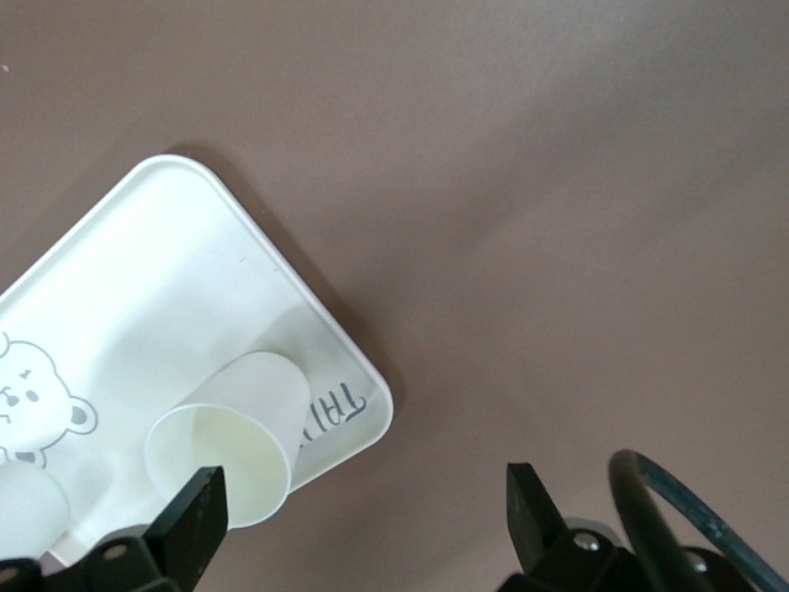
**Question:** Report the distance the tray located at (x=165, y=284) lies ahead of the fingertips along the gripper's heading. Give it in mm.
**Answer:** Roughly 143 mm ahead of the tips.

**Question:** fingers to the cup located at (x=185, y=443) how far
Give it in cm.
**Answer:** The fingertips are 15.0 cm from the cup located at (x=185, y=443).

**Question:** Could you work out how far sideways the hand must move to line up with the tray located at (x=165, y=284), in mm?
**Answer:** It comes to 133 mm left.

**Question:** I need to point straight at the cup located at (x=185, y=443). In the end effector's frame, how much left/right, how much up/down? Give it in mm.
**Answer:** The alignment correction needed for the cup located at (x=185, y=443) in the gripper frame is 107 mm left and 33 mm down.

